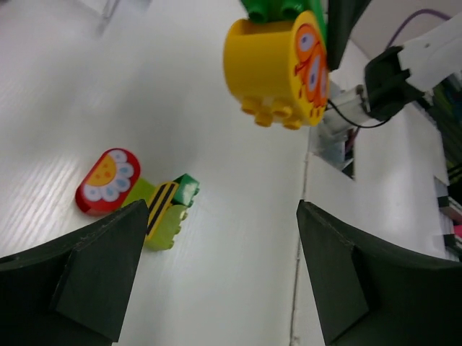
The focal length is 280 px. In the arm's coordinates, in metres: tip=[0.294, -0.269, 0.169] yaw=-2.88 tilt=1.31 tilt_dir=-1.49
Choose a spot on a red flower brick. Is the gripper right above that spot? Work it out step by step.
Red flower brick: pixel (108, 180)
Where the gripper would land: (135, 245)
Error right in the image ≈ -0.039 m
Error up in the image ≈ 0.051 m
Image right, in the arm's axes = (cos(yaw), sin(yaw)) = (cos(-2.88), sin(-2.88)) = (-0.966, -0.259)
Image up, in the arm's axes = (-sin(yaw), cos(yaw)) = (0.259, -0.966)
Move = error right × image right + error up × image up = -0.039 × (-0.966, -0.259) + 0.051 × (0.259, -0.966) = (0.051, -0.039) m
Goal = tip + move = (0.294, -0.269) + (0.051, -0.039) = (0.345, -0.308) m
Length of the move = √(0.051² + (-0.039)²) = 0.064 m
Lined up (within 0.02 m)? 0.064 ≥ 0.02, so no
